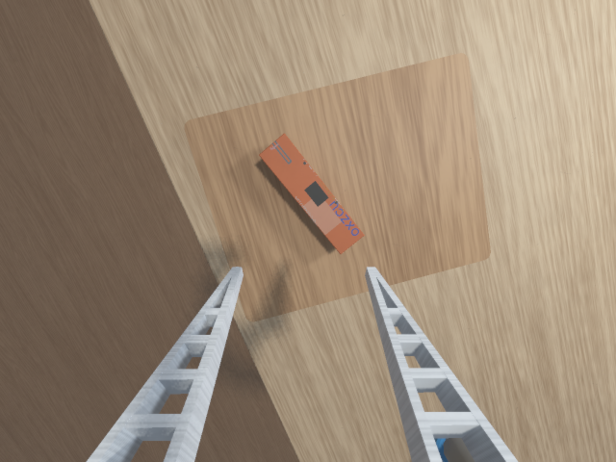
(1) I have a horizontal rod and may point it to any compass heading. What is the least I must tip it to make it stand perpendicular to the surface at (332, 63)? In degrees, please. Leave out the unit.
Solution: 90
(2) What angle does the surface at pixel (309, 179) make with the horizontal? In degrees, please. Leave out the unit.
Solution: 0
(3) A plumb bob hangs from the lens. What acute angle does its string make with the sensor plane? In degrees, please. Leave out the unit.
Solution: 80
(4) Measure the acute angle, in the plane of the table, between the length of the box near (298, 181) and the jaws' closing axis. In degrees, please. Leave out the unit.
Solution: 50
